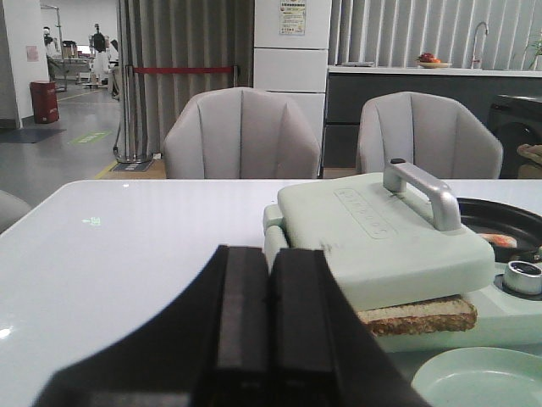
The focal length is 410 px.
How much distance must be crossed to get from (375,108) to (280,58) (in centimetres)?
200.6

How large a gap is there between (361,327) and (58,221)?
0.706 metres

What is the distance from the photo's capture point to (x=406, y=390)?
0.066m

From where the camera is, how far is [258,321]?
0.085m

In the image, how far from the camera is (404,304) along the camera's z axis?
1.164 ft

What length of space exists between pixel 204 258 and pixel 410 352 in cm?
30.2

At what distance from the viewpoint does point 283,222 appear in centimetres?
48.9

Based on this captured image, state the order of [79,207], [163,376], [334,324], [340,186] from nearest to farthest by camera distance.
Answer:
[163,376]
[334,324]
[340,186]
[79,207]

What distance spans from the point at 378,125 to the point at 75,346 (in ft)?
3.842

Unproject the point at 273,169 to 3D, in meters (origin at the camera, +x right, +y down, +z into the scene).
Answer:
(0.007, -0.051, 1.366)

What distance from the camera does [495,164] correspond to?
4.405 feet

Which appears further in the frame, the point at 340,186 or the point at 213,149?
the point at 213,149

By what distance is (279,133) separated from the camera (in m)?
1.357

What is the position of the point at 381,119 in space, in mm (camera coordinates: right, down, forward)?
(367, -216, 1391)

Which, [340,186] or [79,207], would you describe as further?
[79,207]

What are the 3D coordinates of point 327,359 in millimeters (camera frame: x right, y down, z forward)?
(10, 30, 73)

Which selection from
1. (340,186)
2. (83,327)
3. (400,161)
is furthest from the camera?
(340,186)

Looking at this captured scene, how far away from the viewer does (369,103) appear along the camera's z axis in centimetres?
141.1

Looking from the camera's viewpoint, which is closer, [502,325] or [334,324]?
[334,324]

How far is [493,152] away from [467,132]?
0.101 meters

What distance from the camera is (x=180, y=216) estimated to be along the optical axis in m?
0.718

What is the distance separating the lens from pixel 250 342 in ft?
0.257

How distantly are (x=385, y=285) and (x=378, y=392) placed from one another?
295mm
